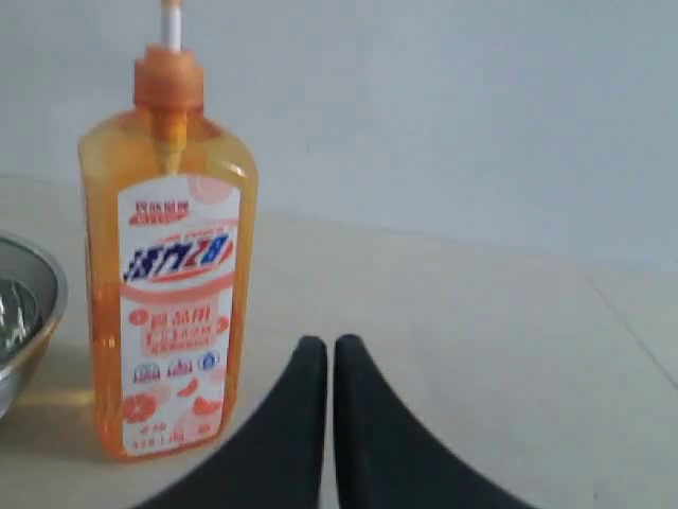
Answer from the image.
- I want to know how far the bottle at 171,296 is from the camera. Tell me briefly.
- 30 centimetres.
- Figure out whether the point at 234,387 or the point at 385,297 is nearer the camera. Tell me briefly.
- The point at 234,387 is nearer the lens.
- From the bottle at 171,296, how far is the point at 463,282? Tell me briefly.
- Close to 41 centimetres.
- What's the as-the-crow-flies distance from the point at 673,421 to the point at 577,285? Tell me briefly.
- Approximately 24 centimetres.
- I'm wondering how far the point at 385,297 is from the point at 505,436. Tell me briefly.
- approx 20 centimetres
